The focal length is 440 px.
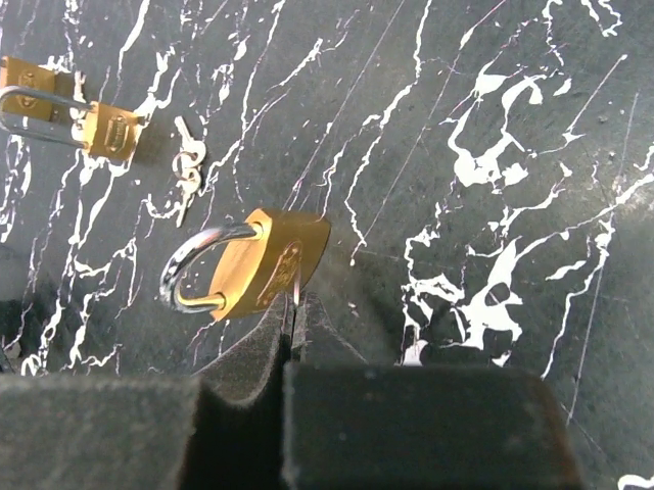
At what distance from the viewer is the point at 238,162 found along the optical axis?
0.22 meters

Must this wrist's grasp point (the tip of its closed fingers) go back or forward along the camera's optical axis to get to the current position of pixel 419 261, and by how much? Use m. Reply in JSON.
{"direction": "forward", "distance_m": 0.020}

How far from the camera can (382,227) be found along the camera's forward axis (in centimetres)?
17.7

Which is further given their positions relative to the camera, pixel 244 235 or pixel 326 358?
pixel 244 235

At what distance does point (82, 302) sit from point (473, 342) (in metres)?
0.26

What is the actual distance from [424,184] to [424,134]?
19 millimetres

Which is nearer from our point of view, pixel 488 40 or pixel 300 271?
pixel 488 40

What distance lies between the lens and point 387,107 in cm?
17.7

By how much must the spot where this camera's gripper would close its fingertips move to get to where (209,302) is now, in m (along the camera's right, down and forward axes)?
(-0.034, 0.003, 0.018)

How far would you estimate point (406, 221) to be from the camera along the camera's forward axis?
17.2cm

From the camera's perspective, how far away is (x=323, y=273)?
19.2 cm

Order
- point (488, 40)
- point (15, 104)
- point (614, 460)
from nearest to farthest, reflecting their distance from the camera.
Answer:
point (614, 460) → point (488, 40) → point (15, 104)

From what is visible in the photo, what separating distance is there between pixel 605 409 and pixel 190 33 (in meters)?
0.25

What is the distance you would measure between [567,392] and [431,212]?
0.245 ft

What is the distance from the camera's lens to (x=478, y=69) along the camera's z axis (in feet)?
0.52

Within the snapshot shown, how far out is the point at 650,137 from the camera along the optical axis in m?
0.13

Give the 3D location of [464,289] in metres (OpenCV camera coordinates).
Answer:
(0.049, 0.016, 0.160)

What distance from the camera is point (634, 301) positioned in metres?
0.13

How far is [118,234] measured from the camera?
0.899 ft

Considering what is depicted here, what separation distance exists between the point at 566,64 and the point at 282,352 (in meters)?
0.13

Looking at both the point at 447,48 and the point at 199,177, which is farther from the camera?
the point at 199,177

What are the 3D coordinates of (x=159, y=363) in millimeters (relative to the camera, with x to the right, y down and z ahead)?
(-96, 68, 251)

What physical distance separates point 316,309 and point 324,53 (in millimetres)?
123

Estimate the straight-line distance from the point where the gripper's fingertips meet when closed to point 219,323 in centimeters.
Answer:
9.1

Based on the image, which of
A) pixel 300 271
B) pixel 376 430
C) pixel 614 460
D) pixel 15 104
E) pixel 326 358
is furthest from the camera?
pixel 15 104

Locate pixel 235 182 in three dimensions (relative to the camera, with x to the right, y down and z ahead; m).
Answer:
(-0.046, -0.031, 0.221)

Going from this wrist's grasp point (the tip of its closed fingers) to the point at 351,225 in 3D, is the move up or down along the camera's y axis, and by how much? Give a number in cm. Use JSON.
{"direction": "up", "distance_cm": 2.7}
